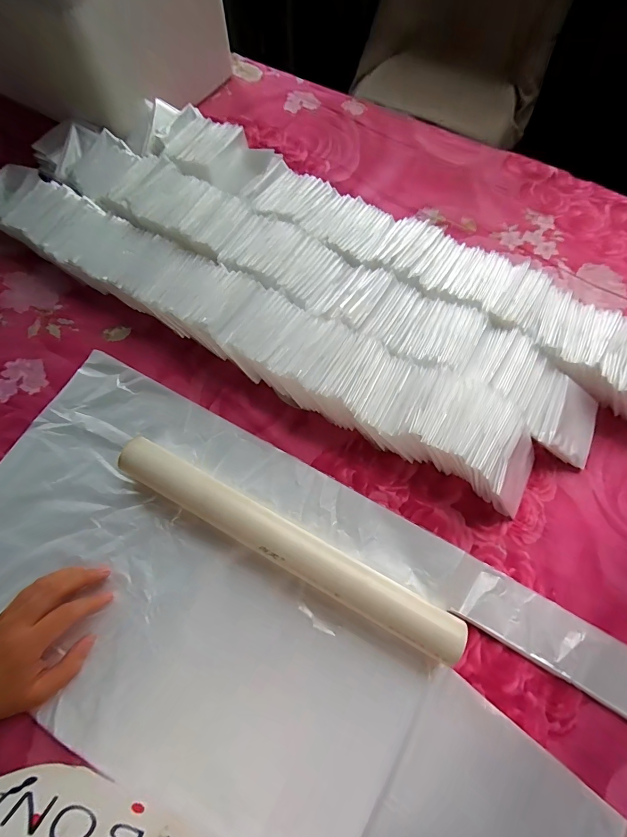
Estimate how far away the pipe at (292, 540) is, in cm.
35.8
